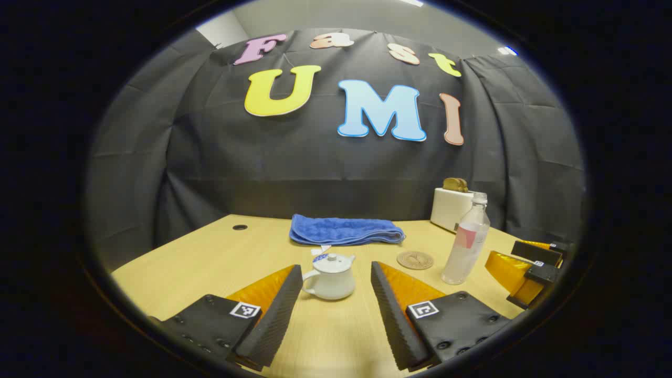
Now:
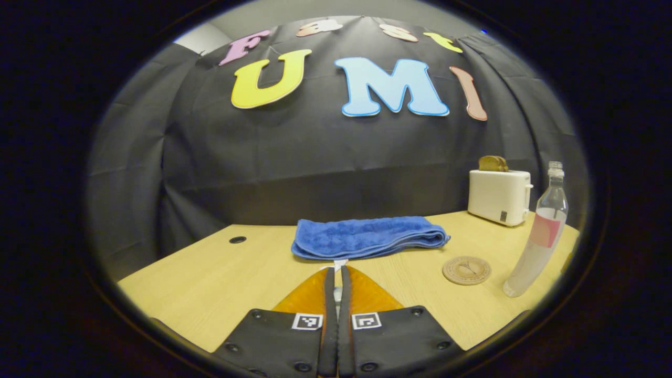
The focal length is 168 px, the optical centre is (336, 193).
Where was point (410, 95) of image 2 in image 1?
[396, 121]
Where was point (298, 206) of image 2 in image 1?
[292, 204]
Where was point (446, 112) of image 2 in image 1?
[423, 138]
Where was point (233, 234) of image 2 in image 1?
[235, 223]
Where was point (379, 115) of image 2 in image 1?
[367, 137]
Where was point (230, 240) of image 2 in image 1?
[233, 227]
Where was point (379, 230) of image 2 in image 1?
[355, 227]
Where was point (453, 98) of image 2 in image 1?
[434, 124]
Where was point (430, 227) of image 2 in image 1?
[393, 228]
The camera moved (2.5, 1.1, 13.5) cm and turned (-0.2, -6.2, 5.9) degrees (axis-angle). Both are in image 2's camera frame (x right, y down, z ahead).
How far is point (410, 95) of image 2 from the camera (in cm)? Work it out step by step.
Match in image 1: (396, 121)
Lens distortion: too large to triangulate
Depth by eye ≈ 44.6 cm
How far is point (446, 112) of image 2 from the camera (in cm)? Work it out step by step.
Match in image 1: (423, 138)
Lens distortion: too large to triangulate
Depth by eye ≈ 43.6 cm
